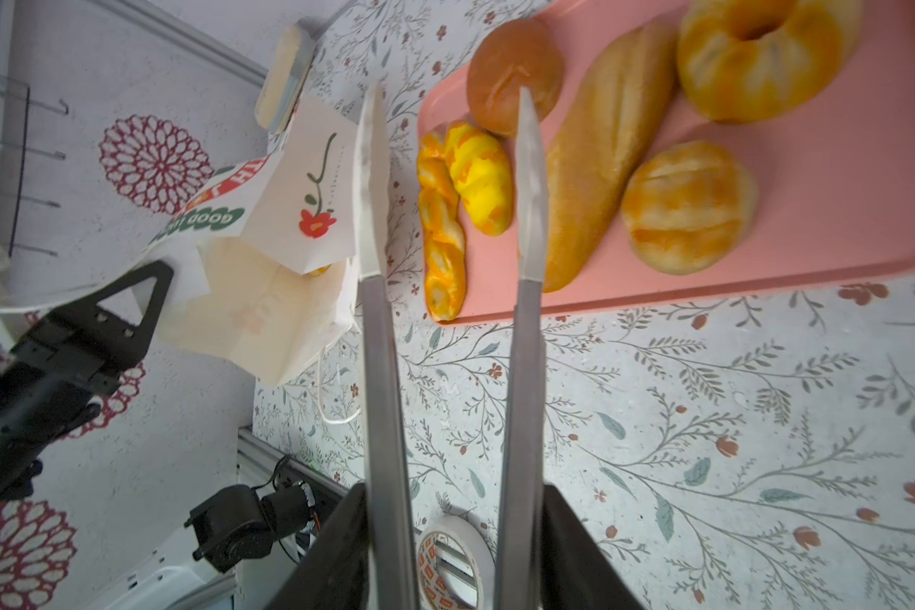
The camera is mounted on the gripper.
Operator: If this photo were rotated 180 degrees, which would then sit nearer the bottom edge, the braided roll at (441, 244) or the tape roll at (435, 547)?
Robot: the braided roll
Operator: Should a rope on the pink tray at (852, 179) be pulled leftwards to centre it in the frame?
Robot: yes
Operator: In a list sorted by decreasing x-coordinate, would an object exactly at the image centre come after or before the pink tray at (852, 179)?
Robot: after
